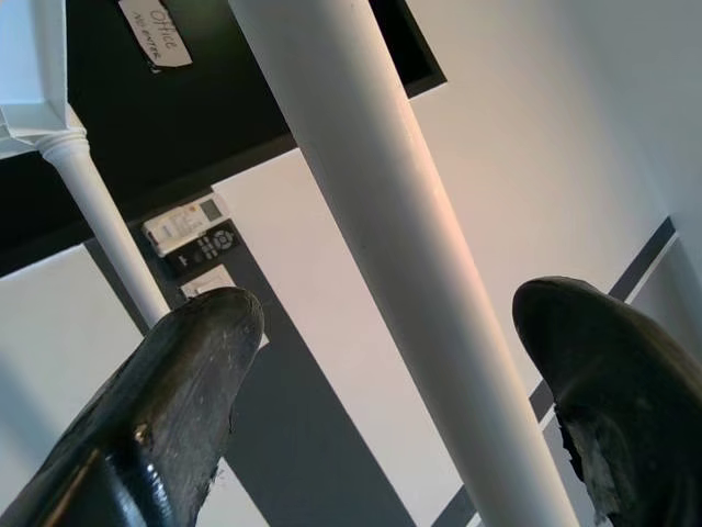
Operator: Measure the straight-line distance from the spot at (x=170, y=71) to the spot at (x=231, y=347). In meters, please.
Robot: 0.894 meters.
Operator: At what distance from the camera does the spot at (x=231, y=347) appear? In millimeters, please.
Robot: 81 millimeters.
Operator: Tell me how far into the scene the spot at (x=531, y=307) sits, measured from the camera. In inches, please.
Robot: 3.8 inches.
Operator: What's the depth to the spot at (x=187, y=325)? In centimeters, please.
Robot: 7.3 centimeters.
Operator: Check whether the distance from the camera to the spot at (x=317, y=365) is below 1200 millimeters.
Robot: Yep.
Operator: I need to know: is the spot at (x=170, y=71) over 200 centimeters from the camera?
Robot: Nope.
